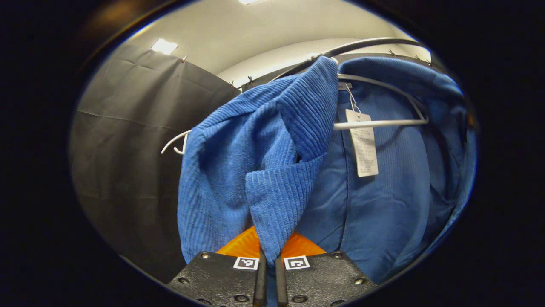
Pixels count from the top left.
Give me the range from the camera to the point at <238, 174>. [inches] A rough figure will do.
6 inches
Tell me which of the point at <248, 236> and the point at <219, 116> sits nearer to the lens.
the point at <248, 236>
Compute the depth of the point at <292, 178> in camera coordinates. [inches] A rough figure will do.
4 inches
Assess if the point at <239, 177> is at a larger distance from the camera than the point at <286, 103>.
yes
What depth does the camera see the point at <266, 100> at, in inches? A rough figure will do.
6 inches
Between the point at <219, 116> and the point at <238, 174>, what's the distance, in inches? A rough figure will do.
3 inches
